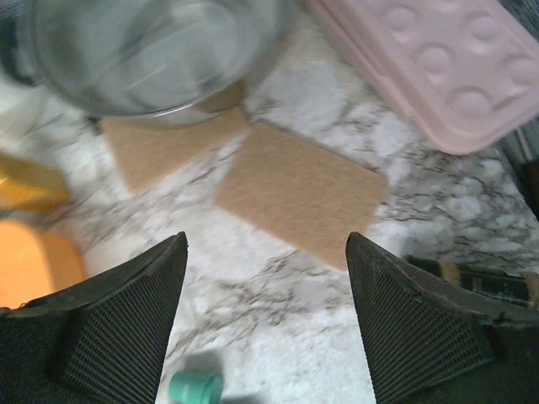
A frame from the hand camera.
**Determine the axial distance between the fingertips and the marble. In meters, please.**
0.040

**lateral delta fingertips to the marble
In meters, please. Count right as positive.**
+0.001

